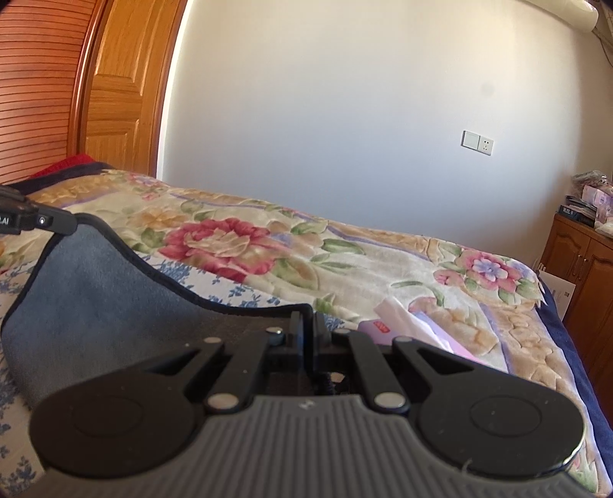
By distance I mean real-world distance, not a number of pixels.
distance from the spot at pixel (227, 262) to the spot at pixel (395, 74) is roughly 1.32 meters
The image puts the spot at pixel (227, 262) at a depth of 0.51 meters.
A string stretched from the spot at pixel (526, 151) to the spot at pixel (347, 82) would measure 1.04 meters.
